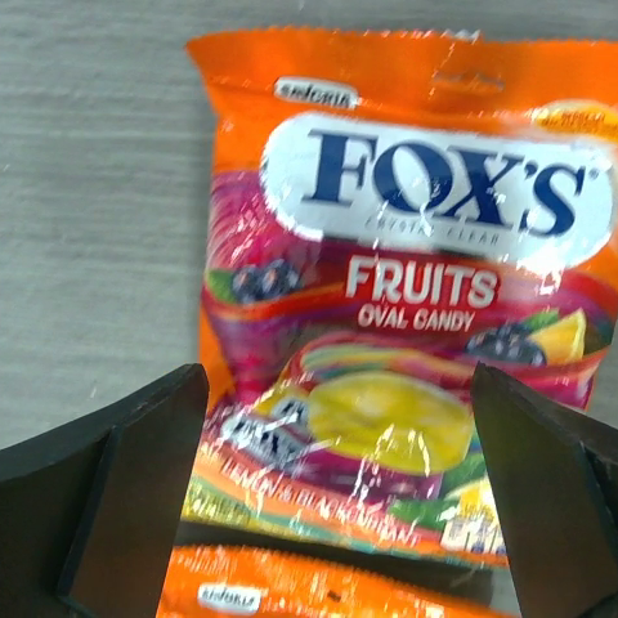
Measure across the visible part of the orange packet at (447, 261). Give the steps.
Real size ~ 15.7 cm
Edge pixels: (432, 556), (459, 40)
Apparent size = sqrt((459 - 432)**2 + (556 - 40)**2) = 517 px
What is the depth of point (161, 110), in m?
0.160
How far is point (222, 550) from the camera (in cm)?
18.4
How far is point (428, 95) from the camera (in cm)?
13.3
